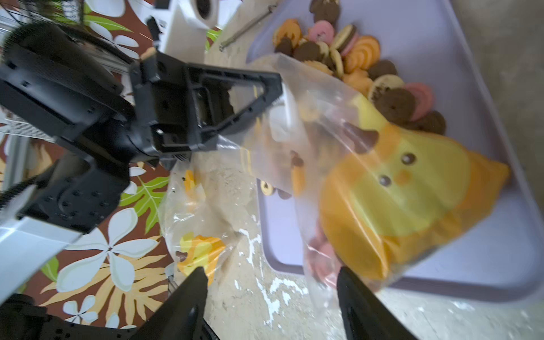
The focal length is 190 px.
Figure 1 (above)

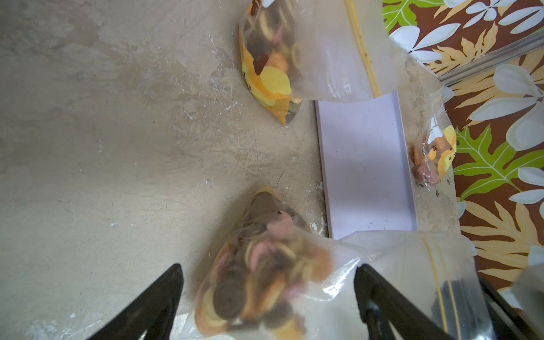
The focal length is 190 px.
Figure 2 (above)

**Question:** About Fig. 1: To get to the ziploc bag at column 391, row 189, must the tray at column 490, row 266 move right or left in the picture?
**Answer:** left

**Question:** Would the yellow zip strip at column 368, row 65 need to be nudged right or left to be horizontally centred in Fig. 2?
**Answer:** left

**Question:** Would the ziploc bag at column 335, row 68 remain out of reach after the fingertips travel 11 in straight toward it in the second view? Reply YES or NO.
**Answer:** NO

